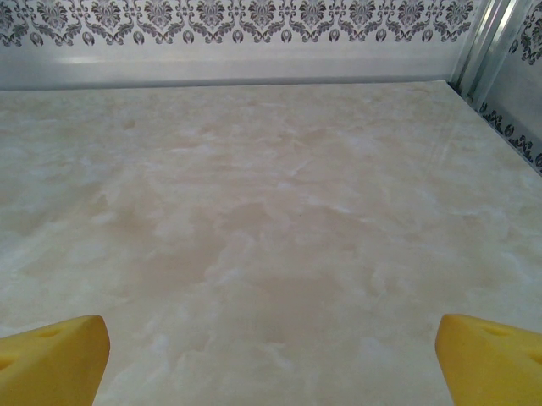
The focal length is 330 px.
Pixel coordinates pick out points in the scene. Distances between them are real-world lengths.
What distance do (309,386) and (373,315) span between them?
5.5 centimetres

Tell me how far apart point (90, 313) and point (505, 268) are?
259 mm

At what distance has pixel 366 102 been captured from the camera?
375 millimetres

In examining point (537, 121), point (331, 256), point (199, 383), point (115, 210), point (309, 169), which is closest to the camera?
point (199, 383)

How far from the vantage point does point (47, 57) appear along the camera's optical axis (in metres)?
0.406

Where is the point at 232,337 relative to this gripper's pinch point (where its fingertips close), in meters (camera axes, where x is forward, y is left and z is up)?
(0.088, 0.022, -0.036)

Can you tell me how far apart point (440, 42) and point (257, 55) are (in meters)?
0.237

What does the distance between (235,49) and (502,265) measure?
36.5 centimetres

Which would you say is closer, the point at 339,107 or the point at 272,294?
the point at 272,294

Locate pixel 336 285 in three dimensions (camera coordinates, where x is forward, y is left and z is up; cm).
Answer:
(20.6, -4.0, -4.9)

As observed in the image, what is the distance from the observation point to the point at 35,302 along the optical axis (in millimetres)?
194

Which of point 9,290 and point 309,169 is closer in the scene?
point 9,290

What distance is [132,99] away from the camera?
375 millimetres

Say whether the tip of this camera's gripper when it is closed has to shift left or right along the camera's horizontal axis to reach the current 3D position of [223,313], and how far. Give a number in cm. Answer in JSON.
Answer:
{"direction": "left", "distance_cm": 2.8}

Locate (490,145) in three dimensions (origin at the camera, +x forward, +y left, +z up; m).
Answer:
(0.318, -0.211, 0.059)

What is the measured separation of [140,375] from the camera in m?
0.166

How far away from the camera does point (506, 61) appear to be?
403 millimetres

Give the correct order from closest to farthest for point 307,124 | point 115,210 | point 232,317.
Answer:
point 232,317 → point 115,210 → point 307,124

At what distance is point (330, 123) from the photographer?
1.124ft

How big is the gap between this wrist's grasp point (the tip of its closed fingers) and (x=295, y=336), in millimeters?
97

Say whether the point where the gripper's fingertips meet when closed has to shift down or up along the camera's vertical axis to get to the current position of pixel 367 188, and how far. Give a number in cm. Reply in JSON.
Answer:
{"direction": "up", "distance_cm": 5.0}

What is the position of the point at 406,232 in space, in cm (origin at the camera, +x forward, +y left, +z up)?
(23.7, -9.7, -1.8)

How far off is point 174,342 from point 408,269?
14.9 cm

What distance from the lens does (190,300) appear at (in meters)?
0.197

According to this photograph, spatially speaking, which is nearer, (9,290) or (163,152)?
(9,290)

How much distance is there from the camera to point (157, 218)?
244 millimetres

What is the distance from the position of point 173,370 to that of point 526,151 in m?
0.432
